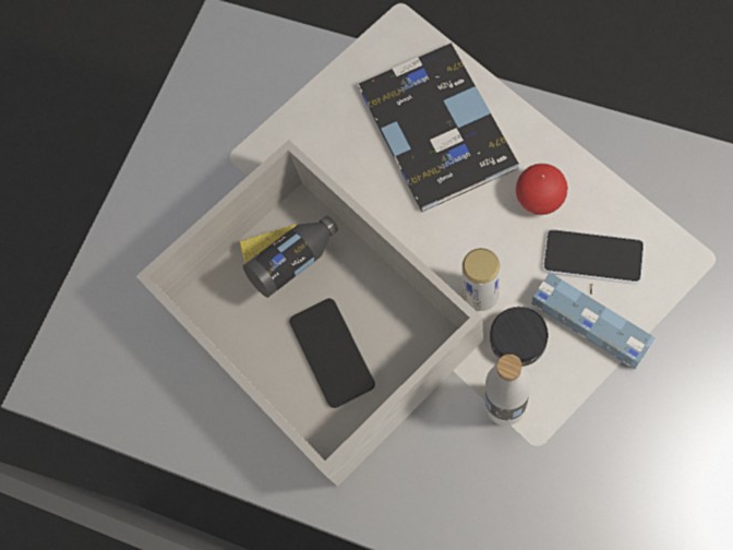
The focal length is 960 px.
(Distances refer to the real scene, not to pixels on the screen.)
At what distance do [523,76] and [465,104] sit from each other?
0.915 metres

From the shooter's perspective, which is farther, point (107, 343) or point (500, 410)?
point (107, 343)

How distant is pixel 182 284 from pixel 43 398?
271 mm

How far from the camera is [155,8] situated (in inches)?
102.32

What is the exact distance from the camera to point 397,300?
1462mm

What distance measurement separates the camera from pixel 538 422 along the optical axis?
1.378 metres

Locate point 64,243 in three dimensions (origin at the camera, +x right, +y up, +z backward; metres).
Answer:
(-0.739, 0.076, -2.394)

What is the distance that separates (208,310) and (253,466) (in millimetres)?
252

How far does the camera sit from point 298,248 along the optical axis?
55.73 inches

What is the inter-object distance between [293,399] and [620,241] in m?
0.545

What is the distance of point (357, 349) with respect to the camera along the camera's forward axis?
143.5 cm

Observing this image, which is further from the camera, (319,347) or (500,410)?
(319,347)

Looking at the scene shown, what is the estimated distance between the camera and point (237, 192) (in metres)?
1.423

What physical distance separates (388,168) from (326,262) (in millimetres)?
185

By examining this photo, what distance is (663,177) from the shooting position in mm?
1482

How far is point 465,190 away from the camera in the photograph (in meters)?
1.507

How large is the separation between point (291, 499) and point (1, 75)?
1.698 meters

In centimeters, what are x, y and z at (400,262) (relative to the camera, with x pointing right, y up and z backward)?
(5.0, 1.8, -140.6)

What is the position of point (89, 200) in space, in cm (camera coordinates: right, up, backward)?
(-68.8, 18.6, -242.6)

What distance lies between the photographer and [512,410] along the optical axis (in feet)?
4.212
